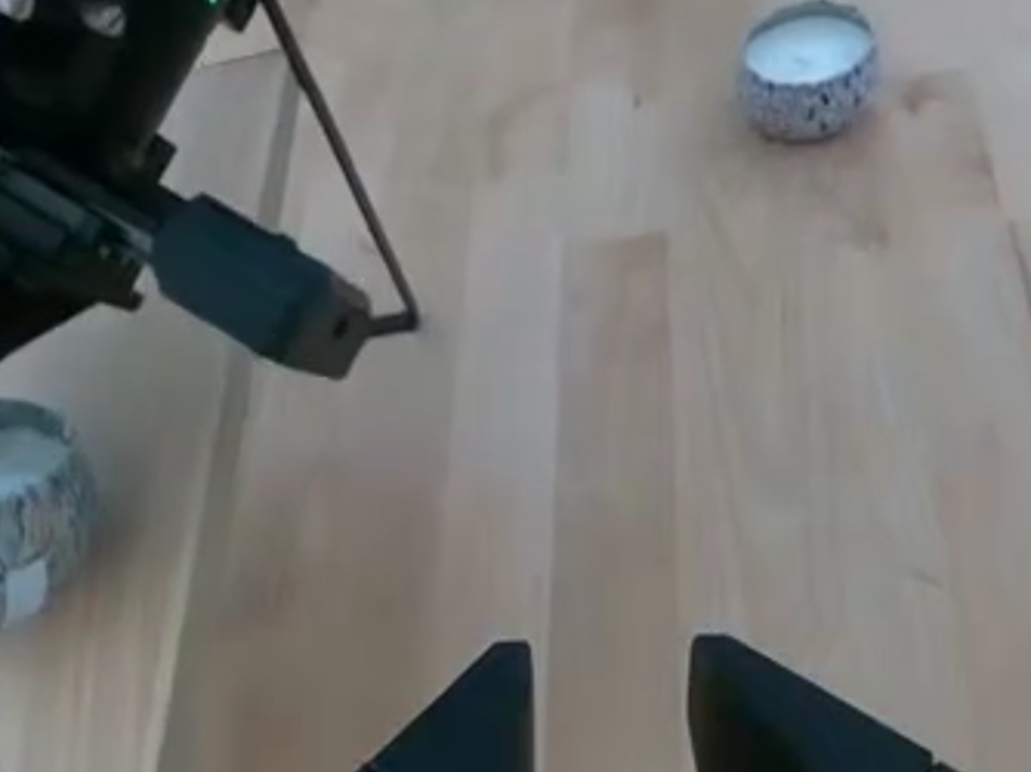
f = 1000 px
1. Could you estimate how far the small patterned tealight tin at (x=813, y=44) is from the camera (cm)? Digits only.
44.6
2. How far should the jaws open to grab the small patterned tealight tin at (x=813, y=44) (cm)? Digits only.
6.0
